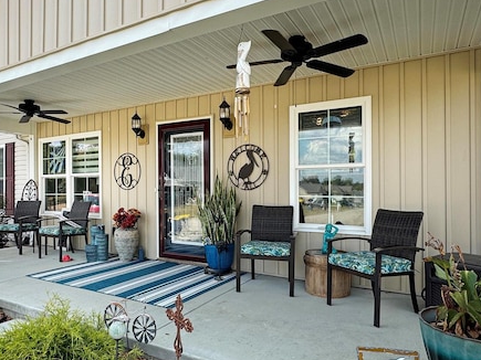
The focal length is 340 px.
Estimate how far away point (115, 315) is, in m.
2.439
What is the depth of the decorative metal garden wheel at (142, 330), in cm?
242.6
